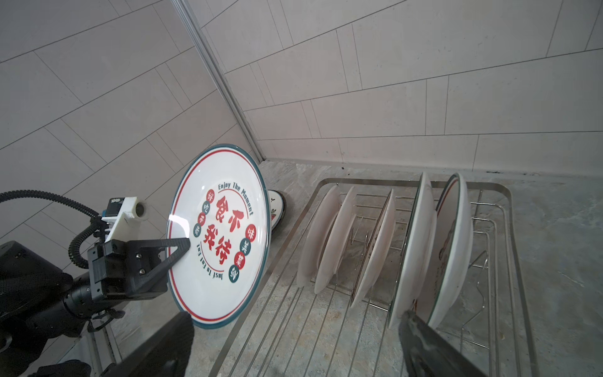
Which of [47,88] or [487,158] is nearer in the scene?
[487,158]

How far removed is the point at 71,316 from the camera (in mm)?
273

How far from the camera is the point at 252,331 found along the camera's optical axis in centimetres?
41.2

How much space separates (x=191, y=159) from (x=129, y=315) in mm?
477

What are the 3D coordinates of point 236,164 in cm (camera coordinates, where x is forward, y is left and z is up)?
(24.5, 6.3, 4.2)

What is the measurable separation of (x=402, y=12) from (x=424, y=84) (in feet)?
0.43

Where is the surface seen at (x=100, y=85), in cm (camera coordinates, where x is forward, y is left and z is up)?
(56.5, 50.7, 29.6)

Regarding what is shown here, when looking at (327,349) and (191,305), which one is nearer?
(191,305)

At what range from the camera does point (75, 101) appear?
53.7 cm

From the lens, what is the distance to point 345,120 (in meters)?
0.60

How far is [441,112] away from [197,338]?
0.70 m

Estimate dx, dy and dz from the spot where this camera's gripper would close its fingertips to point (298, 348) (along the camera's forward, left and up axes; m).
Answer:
(0.272, -0.015, -0.184)

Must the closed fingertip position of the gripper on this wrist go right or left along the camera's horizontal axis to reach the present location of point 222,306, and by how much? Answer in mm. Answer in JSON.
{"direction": "left", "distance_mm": 72}

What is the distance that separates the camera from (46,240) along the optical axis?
53.0cm

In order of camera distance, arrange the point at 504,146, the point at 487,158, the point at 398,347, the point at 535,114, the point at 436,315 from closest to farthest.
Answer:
the point at 436,315 < the point at 398,347 < the point at 535,114 < the point at 504,146 < the point at 487,158

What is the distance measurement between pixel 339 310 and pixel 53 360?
783 millimetres

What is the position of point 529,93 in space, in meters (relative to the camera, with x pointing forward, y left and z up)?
(0.364, -0.409, 0.177)

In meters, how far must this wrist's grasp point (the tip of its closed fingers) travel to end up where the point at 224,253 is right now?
0.18

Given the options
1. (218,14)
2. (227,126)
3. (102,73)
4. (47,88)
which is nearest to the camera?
(47,88)

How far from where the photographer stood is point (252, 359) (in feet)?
1.24

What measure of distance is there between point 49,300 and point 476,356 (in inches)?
21.89

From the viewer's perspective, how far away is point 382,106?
0.52 meters

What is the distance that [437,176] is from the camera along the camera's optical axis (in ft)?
1.64

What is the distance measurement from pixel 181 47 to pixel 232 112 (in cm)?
24.1

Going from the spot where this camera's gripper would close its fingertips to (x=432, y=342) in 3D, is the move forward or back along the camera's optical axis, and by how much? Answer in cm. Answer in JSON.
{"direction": "back", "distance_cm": 2.2}

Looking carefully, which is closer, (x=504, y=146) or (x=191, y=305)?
(x=191, y=305)

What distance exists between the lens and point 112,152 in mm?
601
